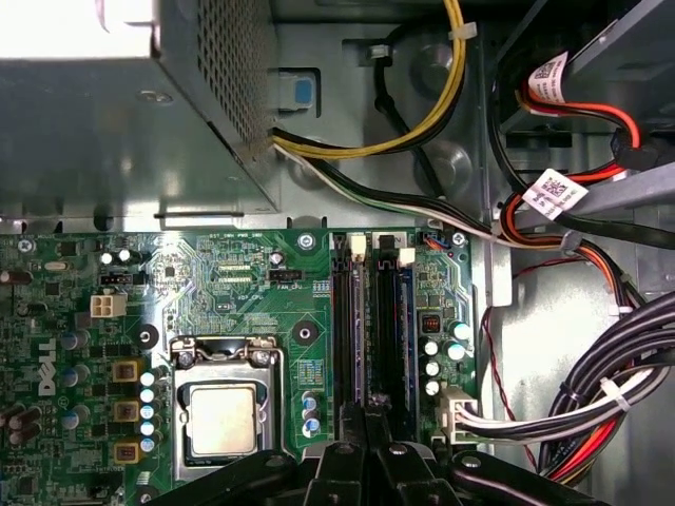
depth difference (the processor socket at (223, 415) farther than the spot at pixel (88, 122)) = 11 cm
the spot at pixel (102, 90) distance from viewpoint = 7 cm
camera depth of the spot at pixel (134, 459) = 19 cm
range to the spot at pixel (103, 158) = 11 cm
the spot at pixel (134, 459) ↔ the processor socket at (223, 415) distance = 4 cm
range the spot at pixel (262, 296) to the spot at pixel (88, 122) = 12 cm
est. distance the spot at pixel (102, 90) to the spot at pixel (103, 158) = 5 cm
